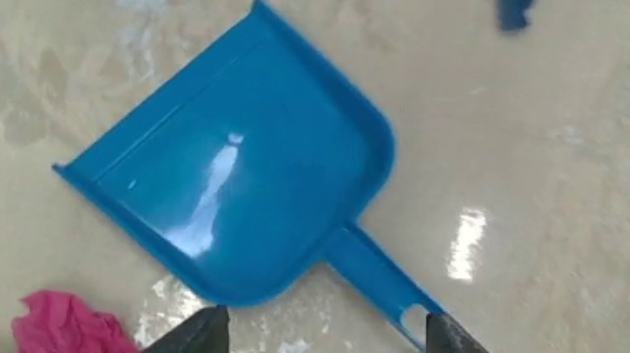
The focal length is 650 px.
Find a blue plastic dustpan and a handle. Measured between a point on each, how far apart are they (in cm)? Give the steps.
Blue plastic dustpan: at (244, 171), depth ~ 30.3 cm
Handle: at (358, 261), depth ~ 28.1 cm
Offset across the image ~ 6.7 cm
Depth offset = 30.3 - 28.1 = 2.2 cm
Total distance = sqrt(offset across the image**2 + depth offset**2) = sqrt(6.7**2 + 2.2**2) = 7.1 cm
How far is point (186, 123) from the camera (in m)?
0.30
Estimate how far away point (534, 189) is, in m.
0.33
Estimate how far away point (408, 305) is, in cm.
28.4
